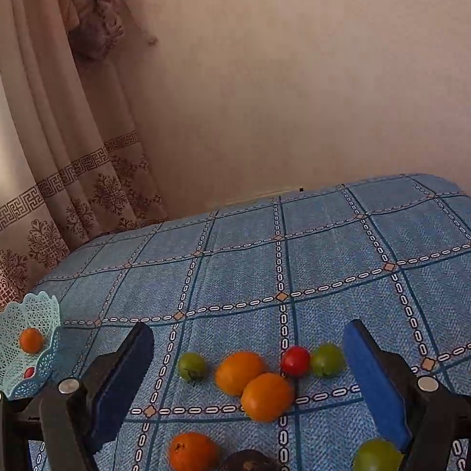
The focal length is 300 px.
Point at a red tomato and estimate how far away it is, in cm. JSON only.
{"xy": [296, 360], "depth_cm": 23.0}
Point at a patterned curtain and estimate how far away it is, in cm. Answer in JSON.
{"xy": [59, 198], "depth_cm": 62.9}
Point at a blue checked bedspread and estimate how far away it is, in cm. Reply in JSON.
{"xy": [348, 256], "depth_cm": 34.7}
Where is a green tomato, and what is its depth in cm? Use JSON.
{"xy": [327, 360], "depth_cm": 21.7}
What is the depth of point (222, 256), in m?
0.425
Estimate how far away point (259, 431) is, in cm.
20.1
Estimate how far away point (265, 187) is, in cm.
117.8
